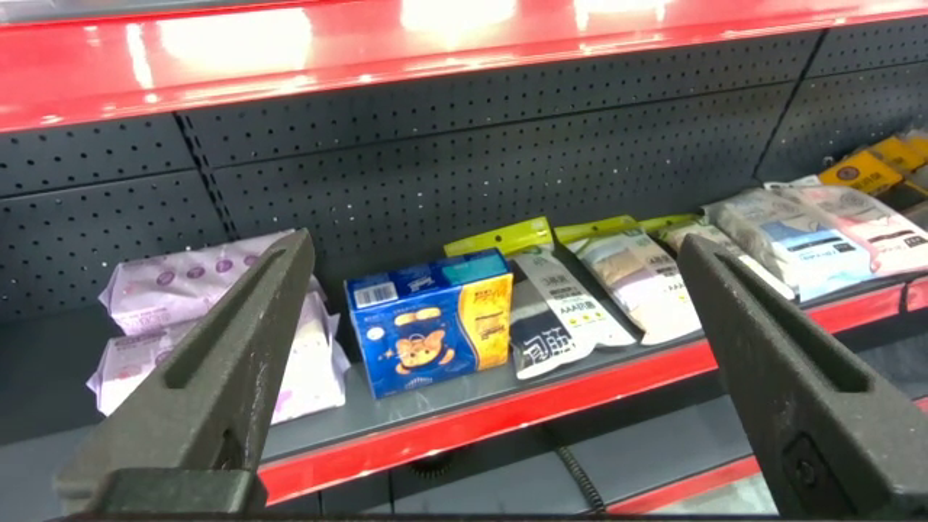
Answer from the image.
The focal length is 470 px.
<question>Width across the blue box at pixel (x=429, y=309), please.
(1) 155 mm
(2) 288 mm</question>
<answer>(1) 155 mm</answer>
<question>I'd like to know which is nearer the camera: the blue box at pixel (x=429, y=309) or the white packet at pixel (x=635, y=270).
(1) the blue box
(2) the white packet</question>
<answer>(1) the blue box</answer>
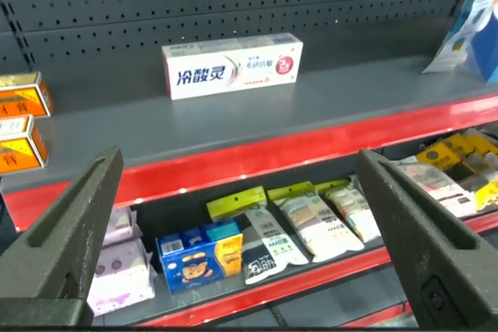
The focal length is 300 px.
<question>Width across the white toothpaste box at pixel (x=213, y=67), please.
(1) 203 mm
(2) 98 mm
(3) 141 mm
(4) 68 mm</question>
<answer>(4) 68 mm</answer>
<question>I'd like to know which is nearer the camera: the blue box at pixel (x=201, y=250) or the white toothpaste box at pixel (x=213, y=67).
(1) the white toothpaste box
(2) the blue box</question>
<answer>(1) the white toothpaste box</answer>
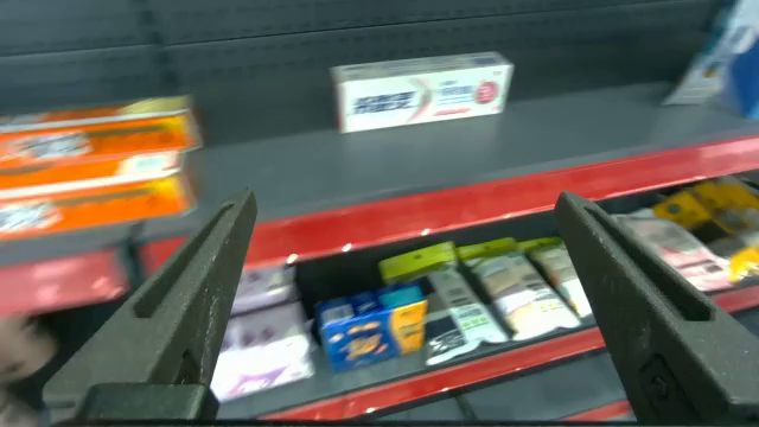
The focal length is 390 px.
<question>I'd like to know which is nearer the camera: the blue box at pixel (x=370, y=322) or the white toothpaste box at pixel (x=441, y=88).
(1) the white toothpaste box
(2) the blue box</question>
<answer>(1) the white toothpaste box</answer>
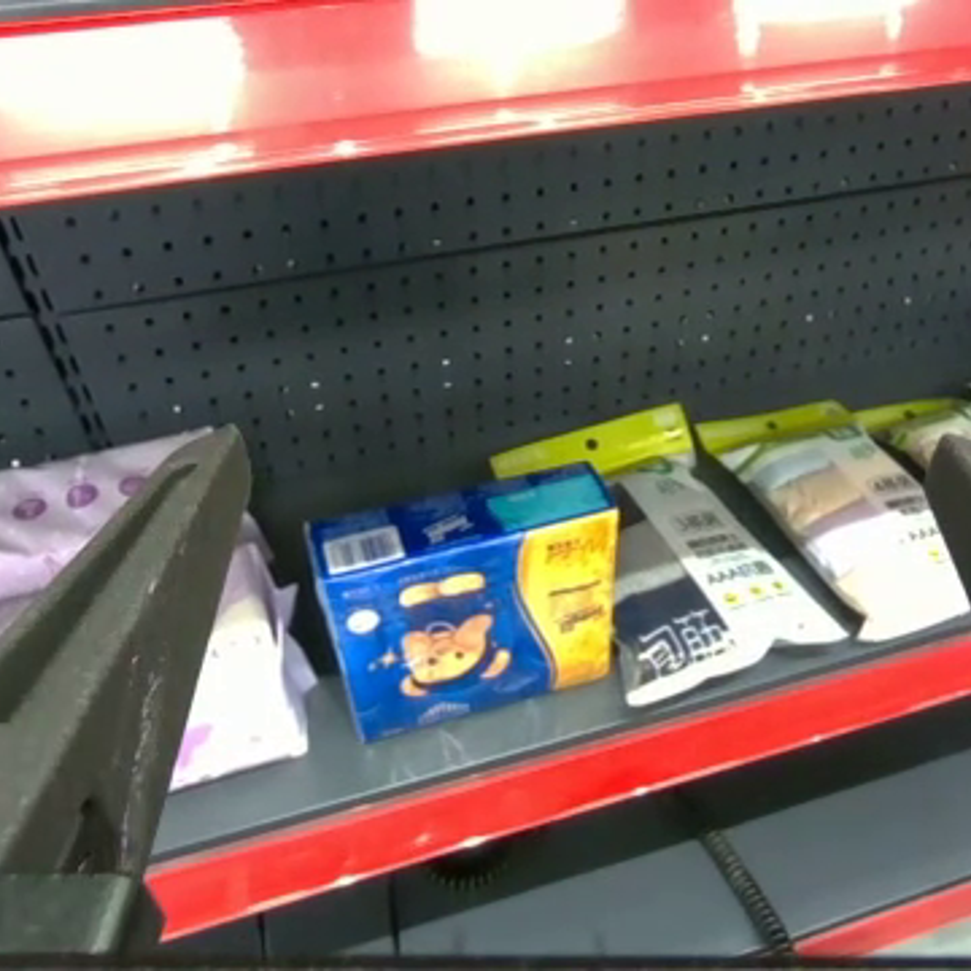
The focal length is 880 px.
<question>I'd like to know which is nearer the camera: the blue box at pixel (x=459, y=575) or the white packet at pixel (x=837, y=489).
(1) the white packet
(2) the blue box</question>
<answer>(2) the blue box</answer>
